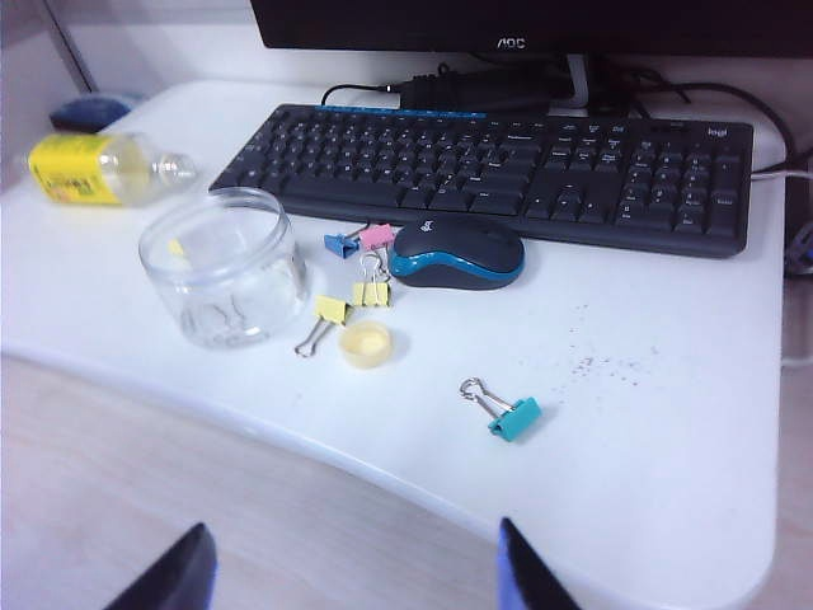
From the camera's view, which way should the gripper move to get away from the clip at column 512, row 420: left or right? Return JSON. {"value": "left"}
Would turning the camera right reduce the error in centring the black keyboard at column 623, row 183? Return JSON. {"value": "yes"}
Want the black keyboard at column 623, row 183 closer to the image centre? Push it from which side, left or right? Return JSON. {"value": "right"}
